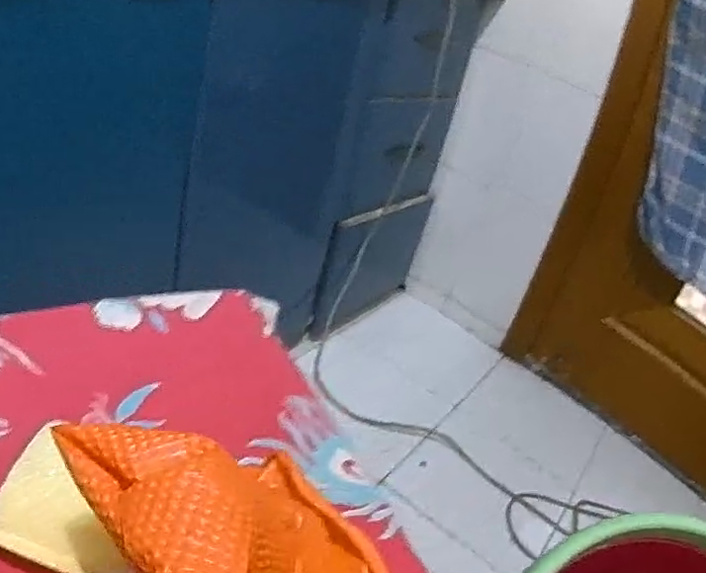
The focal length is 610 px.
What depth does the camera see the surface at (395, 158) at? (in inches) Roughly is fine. 46 in
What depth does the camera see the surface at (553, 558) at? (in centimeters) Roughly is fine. 26 cm
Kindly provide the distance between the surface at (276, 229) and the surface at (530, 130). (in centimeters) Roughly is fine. 64 cm
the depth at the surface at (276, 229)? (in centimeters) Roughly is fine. 96 cm
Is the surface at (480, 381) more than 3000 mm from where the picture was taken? no
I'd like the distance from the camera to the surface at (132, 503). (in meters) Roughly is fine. 0.11 m
